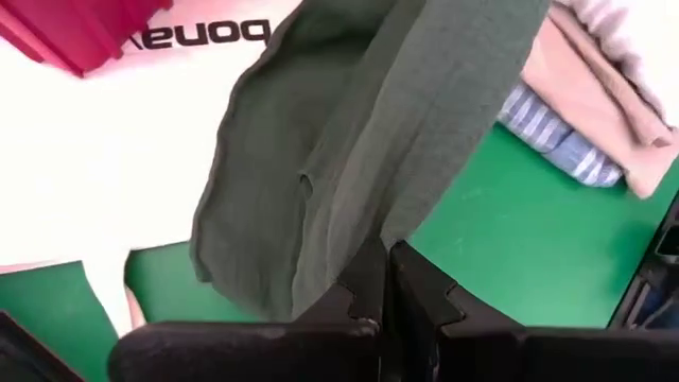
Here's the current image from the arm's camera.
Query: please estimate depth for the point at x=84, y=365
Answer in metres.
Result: roughly 0.246 m
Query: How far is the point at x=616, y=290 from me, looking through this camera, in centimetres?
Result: roughly 34.4 cm
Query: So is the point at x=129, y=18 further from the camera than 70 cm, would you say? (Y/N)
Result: N
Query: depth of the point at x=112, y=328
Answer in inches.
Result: roughly 9.9 in
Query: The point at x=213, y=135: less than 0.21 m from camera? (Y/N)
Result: N
